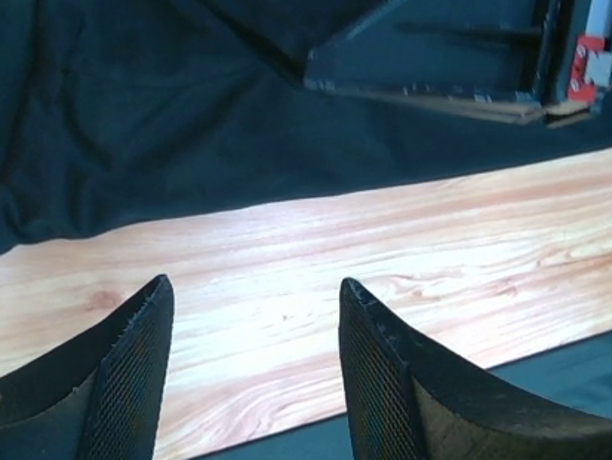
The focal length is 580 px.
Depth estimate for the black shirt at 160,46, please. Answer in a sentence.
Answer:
Along the camera's viewing axis, the black shirt at 160,46 is 0.246 meters out.
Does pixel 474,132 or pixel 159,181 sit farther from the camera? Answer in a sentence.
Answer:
In terms of distance to the camera, between pixel 474,132 and pixel 159,181 the larger belongs to pixel 474,132.
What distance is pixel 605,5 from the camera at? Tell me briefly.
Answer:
The range from the camera to pixel 605,5 is 0.174 meters.
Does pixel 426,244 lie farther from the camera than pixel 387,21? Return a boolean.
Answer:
true
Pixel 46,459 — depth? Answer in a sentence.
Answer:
Seen from the camera, pixel 46,459 lies at a depth of 0.060 meters.
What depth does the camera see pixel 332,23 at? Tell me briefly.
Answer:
The distance between the lens and pixel 332,23 is 0.222 meters.
